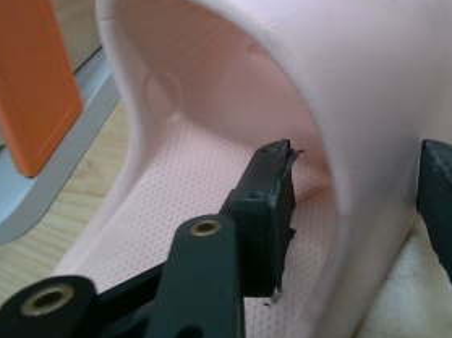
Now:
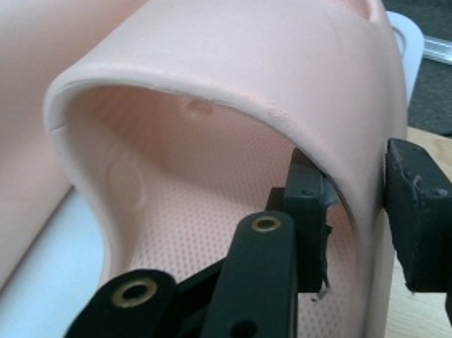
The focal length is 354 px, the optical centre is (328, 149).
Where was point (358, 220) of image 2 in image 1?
moved
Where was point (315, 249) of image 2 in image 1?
on the gripper
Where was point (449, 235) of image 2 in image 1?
on the gripper
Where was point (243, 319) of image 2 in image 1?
on the gripper
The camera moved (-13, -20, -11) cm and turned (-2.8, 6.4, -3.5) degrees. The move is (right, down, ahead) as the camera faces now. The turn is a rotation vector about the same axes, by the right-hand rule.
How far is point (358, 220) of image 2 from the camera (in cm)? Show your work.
Same point in image 1: it moved, so can't triangulate
Depth by eye ≈ 9.2 cm
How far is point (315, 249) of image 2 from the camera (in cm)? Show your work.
Same point in image 1: it moves with the camera, so can't triangulate
Depth by eye ≈ 7.8 cm
